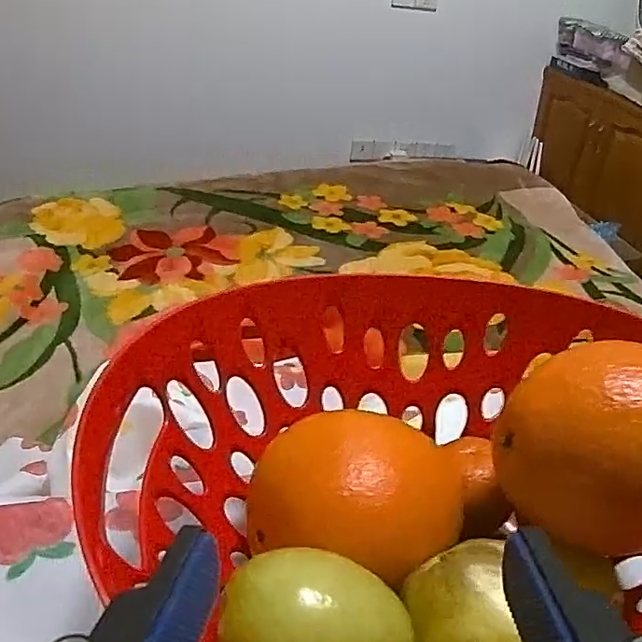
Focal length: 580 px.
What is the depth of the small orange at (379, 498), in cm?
20.0
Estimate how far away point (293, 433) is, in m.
0.199
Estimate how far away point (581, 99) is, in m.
1.774
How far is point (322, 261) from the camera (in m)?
0.990
